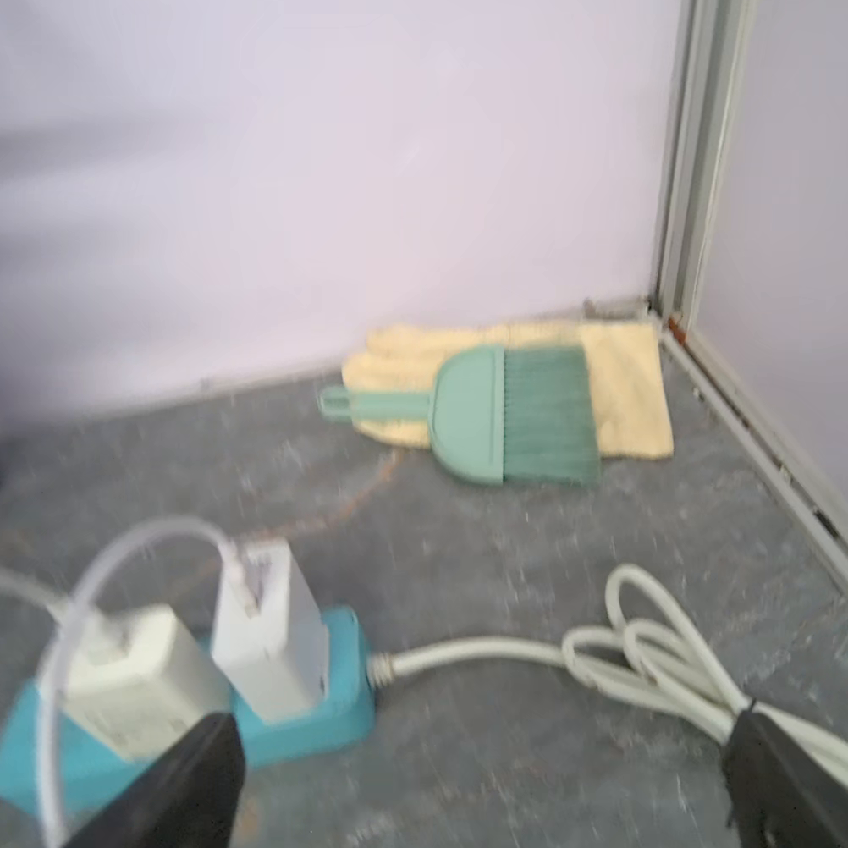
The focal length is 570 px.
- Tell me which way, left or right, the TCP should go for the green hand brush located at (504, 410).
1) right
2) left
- 1)
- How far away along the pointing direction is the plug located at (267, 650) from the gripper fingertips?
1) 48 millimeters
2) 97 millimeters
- 2)
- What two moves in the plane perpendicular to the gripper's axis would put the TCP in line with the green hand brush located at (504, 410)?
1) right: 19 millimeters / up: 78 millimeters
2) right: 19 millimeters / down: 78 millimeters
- 2)
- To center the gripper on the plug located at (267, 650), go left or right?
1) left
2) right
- 1)
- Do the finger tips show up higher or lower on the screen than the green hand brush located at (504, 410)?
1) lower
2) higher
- 1)
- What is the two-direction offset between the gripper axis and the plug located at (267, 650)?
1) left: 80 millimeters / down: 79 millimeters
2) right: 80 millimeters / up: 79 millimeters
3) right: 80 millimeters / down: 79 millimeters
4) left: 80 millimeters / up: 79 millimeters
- 1)
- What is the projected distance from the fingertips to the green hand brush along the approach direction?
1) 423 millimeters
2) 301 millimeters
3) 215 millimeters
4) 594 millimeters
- 2)
